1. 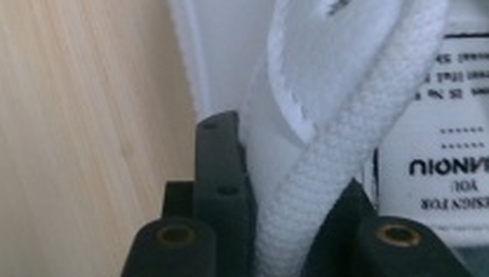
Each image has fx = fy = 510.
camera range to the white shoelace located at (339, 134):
8.2 centimetres
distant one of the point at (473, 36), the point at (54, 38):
The point at (54, 38)
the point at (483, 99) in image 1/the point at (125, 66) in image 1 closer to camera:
The point at (483, 99) in image 1
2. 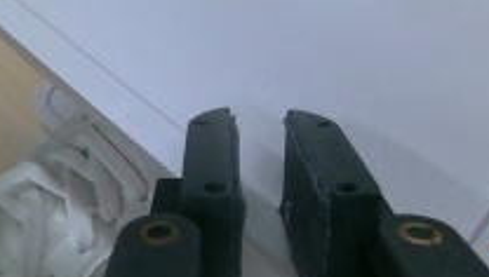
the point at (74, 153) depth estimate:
30.0 centimetres
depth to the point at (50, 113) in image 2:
31.3 centimetres
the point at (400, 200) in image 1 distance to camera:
15.2 centimetres
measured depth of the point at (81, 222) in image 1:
19.8 centimetres
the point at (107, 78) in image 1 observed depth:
20.4 centimetres
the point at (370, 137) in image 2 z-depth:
11.0 centimetres
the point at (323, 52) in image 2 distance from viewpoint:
12.6 centimetres
